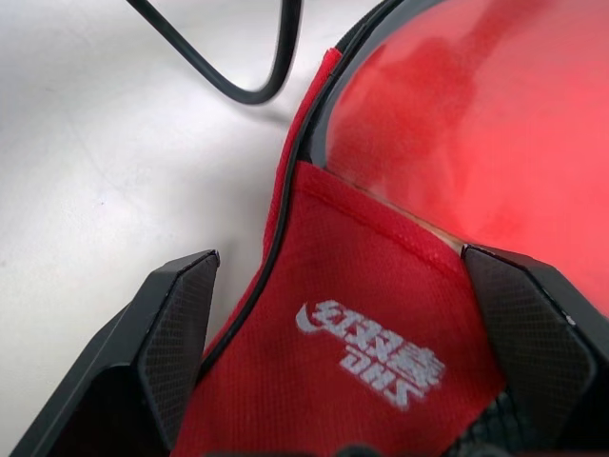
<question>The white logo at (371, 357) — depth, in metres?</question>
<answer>0.087 m from the camera.</answer>
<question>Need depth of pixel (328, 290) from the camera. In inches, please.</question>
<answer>Around 3.7 in.</answer>
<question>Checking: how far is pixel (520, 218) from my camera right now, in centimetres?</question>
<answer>That's 11.2 cm.</answer>
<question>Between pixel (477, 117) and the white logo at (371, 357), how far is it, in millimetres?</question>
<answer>Somewhere around 82 mm.</answer>
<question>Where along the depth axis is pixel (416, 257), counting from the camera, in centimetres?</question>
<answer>Roughly 10.0 cm.</answer>
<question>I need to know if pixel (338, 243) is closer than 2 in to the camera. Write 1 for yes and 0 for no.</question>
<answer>0</answer>
